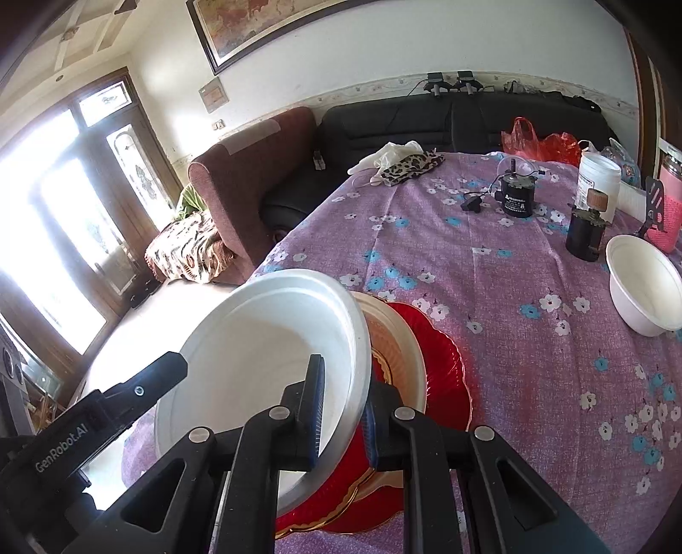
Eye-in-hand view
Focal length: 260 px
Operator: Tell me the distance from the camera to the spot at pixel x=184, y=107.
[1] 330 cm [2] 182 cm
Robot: [2]
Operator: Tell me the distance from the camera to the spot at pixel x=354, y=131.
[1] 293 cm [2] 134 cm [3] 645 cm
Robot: [2]
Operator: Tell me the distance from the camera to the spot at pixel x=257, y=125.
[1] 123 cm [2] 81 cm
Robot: [1]
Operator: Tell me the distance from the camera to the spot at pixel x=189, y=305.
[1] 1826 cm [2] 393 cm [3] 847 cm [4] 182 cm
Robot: [4]
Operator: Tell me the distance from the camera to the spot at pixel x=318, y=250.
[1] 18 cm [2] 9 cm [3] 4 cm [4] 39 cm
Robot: [4]
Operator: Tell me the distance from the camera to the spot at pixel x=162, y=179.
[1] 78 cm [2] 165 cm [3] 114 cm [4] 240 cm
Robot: [4]
